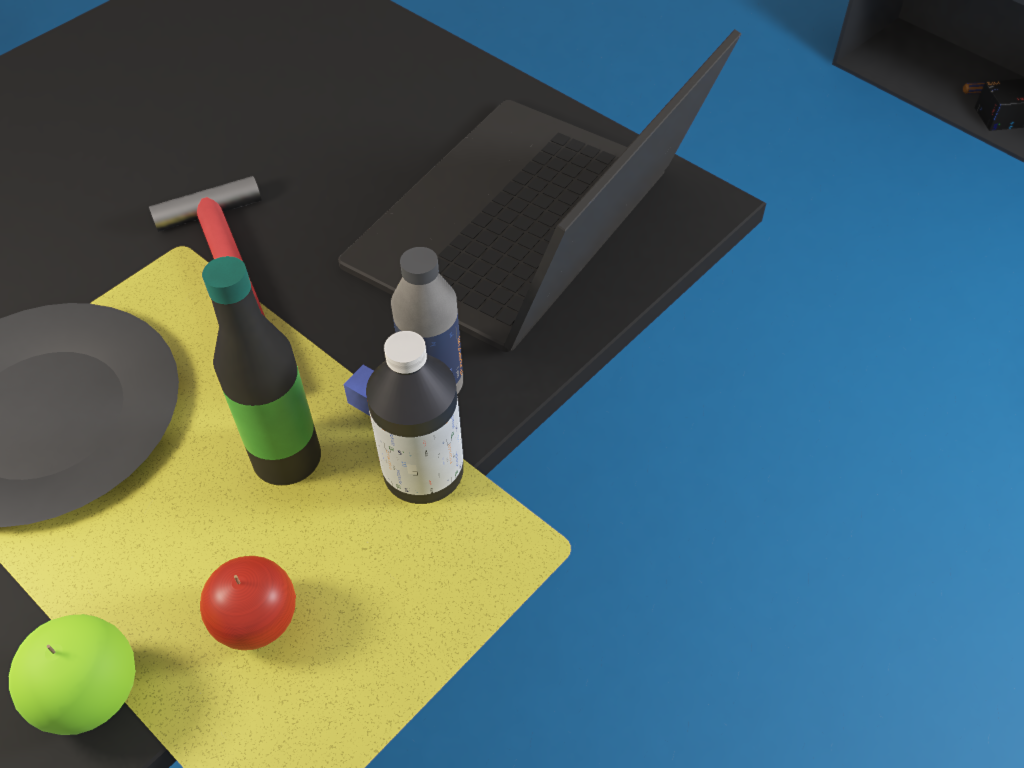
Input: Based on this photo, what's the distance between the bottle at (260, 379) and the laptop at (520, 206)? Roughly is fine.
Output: 0.40 m.
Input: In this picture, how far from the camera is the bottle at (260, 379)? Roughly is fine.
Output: 0.76 m.
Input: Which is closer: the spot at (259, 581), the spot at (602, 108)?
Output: The spot at (259, 581).
